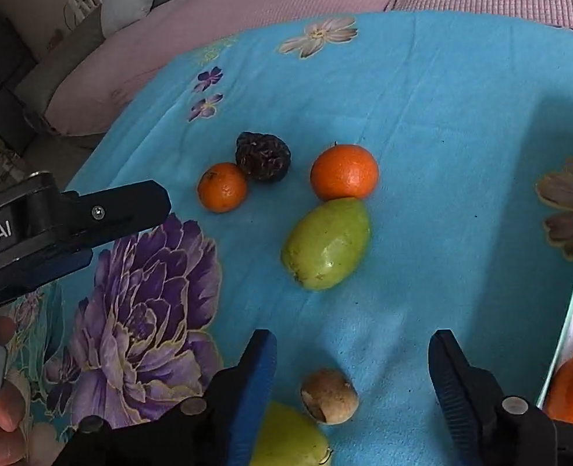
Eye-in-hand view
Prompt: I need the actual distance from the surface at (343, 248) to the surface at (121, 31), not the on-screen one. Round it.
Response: Approximately 1.49 m.

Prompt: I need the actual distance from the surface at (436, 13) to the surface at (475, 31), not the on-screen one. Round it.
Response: That's roughly 0.06 m.

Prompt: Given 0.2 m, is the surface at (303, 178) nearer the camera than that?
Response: no

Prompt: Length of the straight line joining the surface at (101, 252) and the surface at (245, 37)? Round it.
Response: approx 0.31 m

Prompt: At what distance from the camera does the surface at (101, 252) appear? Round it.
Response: 0.29 m or so.

